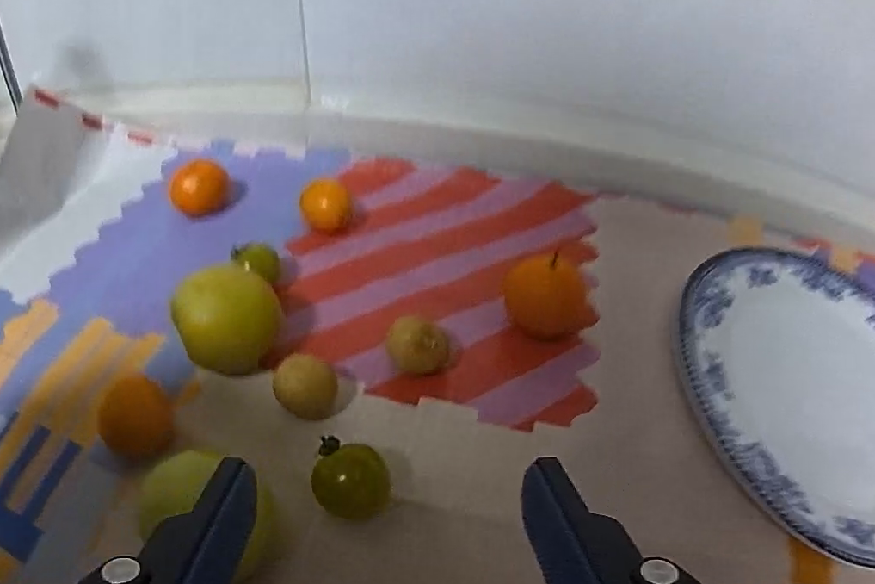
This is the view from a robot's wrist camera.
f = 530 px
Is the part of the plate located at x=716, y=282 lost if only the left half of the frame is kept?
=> yes
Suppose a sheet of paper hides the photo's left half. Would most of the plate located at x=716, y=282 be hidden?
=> no
